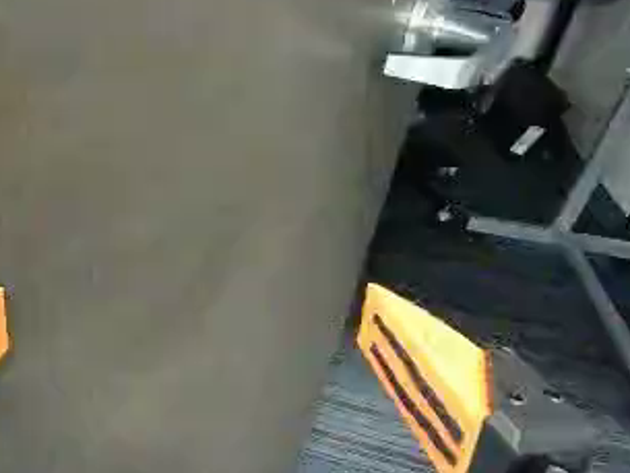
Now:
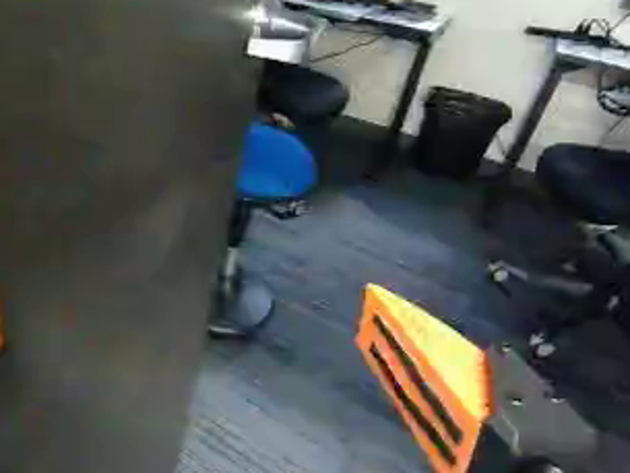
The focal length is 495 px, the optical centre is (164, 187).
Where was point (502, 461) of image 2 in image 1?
on the gripper
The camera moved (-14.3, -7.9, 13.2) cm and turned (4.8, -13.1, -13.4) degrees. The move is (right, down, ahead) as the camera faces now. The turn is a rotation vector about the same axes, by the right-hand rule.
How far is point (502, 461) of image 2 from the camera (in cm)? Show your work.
Match in image 1: it moves with the camera, so can't triangulate
Depth by eye: about 11.0 cm
